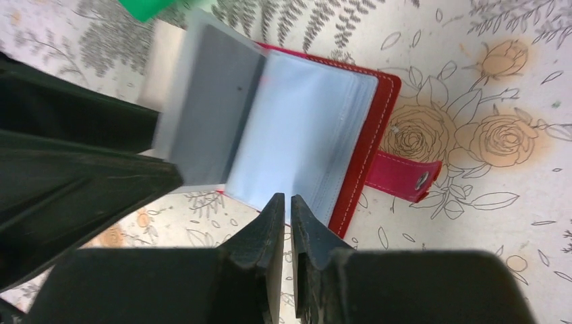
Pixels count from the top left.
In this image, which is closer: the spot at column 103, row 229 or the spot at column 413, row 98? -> spot at column 103, row 229
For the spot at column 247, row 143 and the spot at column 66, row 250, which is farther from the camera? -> spot at column 247, row 143
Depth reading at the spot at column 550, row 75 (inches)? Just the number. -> 5.4
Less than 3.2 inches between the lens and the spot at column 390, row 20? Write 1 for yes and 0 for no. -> 0
